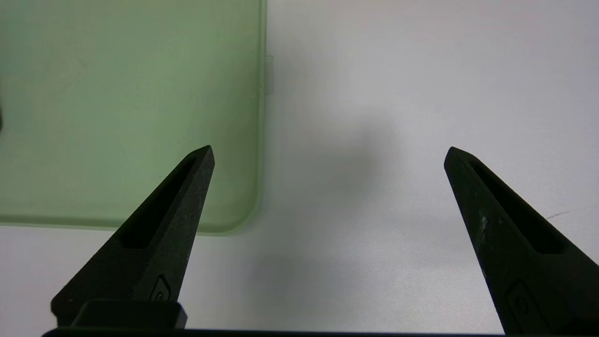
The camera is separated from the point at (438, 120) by 21.6 cm.
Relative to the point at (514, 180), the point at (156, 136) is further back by 4.5 cm.
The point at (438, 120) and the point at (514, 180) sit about 6.5 cm from each other.
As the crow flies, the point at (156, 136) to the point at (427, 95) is 21.5 cm.
